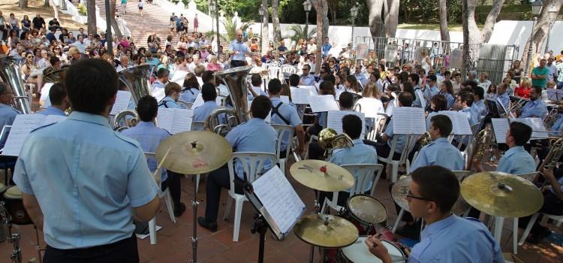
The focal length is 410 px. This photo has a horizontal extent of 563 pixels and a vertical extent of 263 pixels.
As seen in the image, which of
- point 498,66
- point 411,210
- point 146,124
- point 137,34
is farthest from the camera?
point 137,34

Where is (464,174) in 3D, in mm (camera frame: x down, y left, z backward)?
(412, -1744, -3932)

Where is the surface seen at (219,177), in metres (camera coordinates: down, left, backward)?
(0.49, 0.66, -4.40)

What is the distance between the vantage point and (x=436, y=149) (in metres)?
3.97

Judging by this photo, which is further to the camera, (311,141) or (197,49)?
(197,49)

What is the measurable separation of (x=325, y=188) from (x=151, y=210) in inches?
50.2

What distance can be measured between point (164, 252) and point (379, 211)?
82.4 inches

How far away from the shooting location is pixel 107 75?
178 centimetres

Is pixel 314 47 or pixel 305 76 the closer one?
pixel 305 76

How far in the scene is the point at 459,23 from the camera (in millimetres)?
31750

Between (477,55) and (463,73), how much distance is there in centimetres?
803

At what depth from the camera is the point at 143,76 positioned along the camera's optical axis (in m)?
5.62

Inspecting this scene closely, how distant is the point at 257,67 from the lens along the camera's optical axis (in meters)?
12.4

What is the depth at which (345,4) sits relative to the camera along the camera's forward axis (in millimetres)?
35281

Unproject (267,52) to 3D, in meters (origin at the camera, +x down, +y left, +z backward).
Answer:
(-4.13, 0.72, -21.48)

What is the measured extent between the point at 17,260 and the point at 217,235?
1782 millimetres

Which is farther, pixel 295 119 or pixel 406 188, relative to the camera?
pixel 295 119

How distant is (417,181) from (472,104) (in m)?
5.24

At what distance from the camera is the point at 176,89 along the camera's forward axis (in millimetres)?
5816

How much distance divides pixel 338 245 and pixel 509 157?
2461 millimetres

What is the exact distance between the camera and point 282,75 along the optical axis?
13375mm

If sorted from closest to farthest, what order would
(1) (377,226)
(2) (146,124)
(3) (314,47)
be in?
(1) (377,226), (2) (146,124), (3) (314,47)

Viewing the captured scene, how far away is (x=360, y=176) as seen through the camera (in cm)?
399
